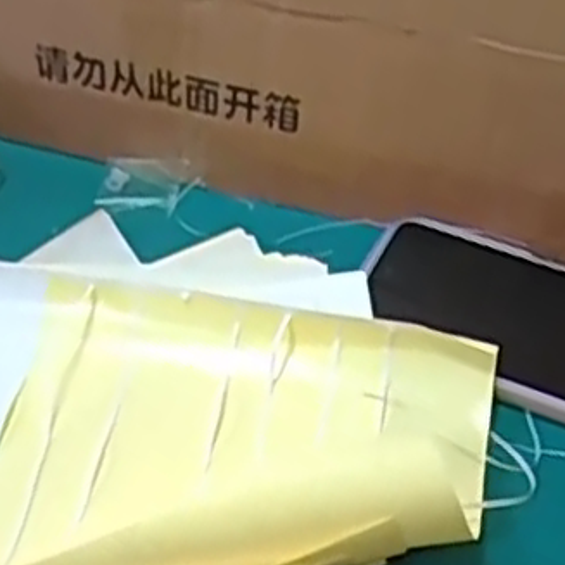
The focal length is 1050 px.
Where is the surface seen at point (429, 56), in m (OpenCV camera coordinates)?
(0.067, -0.102, 0.488)

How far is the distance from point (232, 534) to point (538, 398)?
0.157 m

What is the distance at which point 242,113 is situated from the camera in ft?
1.763

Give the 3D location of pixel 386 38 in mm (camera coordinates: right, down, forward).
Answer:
(47, -111, 490)

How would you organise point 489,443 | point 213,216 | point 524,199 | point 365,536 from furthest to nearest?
1. point 213,216
2. point 524,199
3. point 489,443
4. point 365,536

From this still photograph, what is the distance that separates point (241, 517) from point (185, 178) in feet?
0.792

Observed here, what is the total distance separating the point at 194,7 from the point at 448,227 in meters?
0.162

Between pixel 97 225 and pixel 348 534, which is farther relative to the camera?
pixel 97 225

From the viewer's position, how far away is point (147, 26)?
0.533 metres

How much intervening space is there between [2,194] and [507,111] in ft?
0.877

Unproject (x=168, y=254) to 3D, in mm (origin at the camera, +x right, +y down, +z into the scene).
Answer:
(-58, -14, 538)

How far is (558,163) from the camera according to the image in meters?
0.497

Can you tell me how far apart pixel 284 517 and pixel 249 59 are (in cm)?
24.1

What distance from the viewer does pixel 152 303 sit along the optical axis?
483 mm

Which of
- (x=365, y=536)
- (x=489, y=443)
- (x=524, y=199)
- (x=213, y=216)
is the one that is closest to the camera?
(x=365, y=536)

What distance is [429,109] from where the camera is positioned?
19.76 inches

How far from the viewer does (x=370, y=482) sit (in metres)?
0.381

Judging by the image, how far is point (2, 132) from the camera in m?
0.596

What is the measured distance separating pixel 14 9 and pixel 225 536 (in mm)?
316

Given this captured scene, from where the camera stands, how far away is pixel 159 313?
48.3 cm

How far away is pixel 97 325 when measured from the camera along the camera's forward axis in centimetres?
46.3

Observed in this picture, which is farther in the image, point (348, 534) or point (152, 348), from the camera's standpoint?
point (152, 348)

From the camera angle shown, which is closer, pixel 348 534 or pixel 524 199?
pixel 348 534
